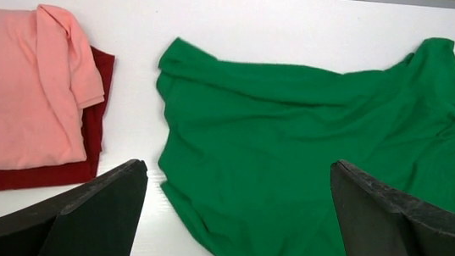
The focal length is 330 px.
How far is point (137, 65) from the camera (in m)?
0.492
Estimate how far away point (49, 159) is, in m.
0.406
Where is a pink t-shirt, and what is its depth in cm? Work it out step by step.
Location: (39, 77)
Endpoints: (41, 5), (41, 165)
Size in the image = 165 - 5 = 160 px
Actual size ≈ 21.2 cm
Depth = focal length × actual size / size in the image = 330 × 21.2 / 160 = 43.7 cm
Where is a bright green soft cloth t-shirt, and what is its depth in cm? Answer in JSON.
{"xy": [259, 130], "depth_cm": 49.6}
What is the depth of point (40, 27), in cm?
42.8
